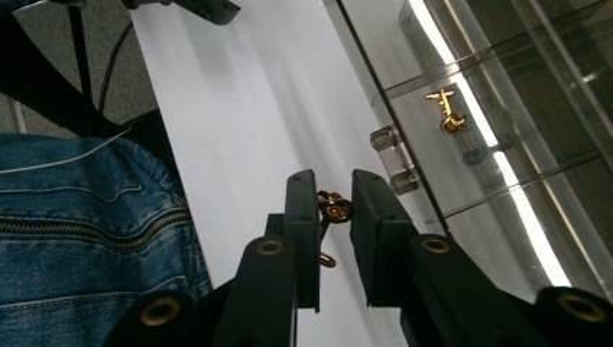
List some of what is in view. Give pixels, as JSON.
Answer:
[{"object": "clear box", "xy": [506, 109]}]

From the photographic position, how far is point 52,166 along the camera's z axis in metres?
0.272

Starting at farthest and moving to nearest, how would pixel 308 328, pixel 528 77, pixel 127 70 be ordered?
pixel 127 70, pixel 308 328, pixel 528 77

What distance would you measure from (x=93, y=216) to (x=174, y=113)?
105 millimetres

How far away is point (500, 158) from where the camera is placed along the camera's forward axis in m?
0.201

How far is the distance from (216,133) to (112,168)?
0.136m

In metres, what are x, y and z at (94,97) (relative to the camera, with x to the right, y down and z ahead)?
(-0.681, -0.244, 1.005)

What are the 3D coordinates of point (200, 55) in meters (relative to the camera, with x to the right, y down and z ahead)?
(-0.090, -0.100, 0.267)

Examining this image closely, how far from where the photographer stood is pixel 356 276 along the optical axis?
231 mm

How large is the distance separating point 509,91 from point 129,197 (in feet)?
1.004

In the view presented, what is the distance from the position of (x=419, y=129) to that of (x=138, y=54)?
1.065 metres

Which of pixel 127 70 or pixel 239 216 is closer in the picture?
pixel 239 216

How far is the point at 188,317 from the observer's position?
5.4cm

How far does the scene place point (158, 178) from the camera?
0.315m

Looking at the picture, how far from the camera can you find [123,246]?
0.875 ft

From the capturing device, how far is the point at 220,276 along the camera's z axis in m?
0.236

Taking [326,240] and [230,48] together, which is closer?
[326,240]

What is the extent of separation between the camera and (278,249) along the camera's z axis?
0.229ft
